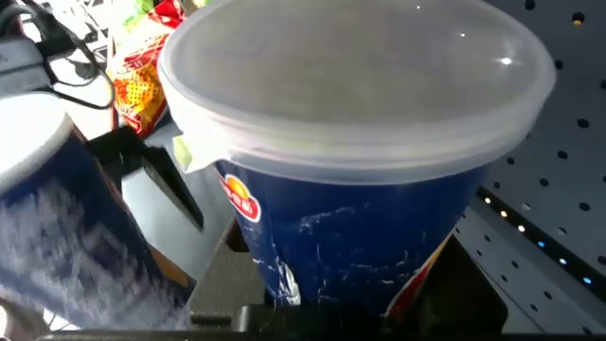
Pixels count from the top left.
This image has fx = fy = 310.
Query: distance camera the spot at 152,44
[mm] Digits only.
Result: 428
Query: Depth to the spot at 479,203, please. [mm] Digits only.
Result: 247
Query: How much distance separates the camera from the spot at 472,246, in mm? Digits only.
Result: 264
Query: camera to the spot at 215,221 distance pls
[mm] Digits only.
Result: 330
Query: What depth would a depth sensor at the camera report for the spot at 496,196, in mm? Digits only.
Result: 231
Query: Quick one: depth of the spot at 214,221, in mm? Digits only.
Result: 330
Query: Estimate the true distance between the spot at 152,44 and the spot at 496,196. [mm] Digits only.
Result: 446
Query: At what distance from the camera does the spot at 216,212 appear, in mm? Digits only.
Result: 334
